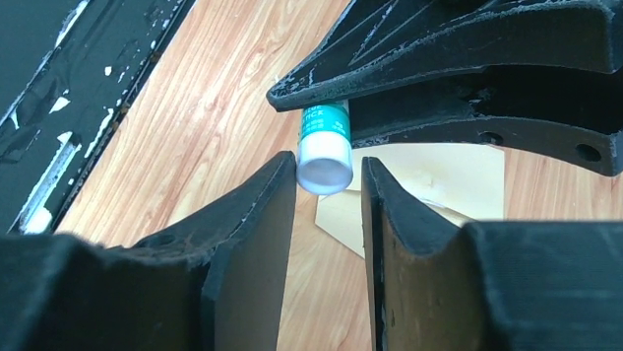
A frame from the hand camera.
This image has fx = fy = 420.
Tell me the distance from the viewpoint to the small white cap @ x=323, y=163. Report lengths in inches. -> 5.4 in
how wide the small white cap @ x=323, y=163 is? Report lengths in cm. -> 1.8 cm
